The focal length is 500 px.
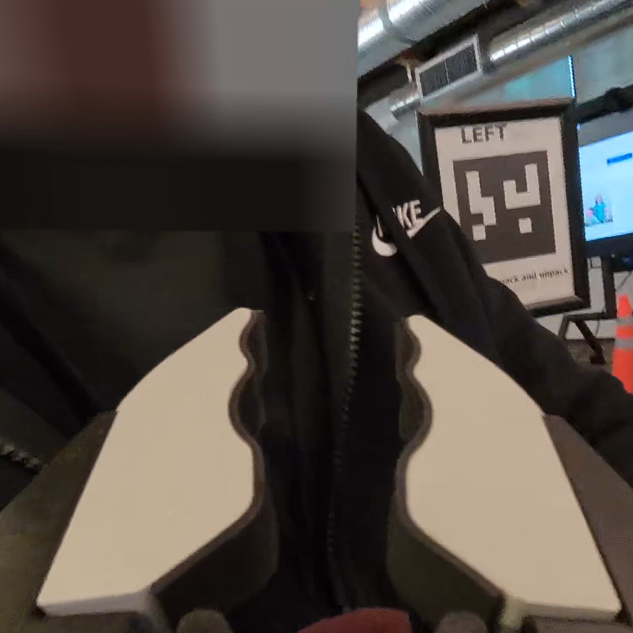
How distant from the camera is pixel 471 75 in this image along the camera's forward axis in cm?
471.0

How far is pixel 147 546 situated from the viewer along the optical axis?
0.217 ft

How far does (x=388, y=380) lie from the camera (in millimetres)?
249

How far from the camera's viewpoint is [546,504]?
72mm

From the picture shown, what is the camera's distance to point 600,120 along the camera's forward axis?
3446 millimetres

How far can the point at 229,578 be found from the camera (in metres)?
0.067

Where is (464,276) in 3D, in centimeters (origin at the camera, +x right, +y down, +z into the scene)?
(9.2, -2.3, 31.0)

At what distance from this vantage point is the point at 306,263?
9.54 inches

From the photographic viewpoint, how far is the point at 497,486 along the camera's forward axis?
7.5 cm

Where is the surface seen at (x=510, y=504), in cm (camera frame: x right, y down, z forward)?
(2.9, 2.8, 7.2)

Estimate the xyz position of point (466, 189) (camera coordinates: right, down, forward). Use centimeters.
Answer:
(21.3, -17.5, 72.2)

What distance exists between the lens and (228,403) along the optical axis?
9.2 cm
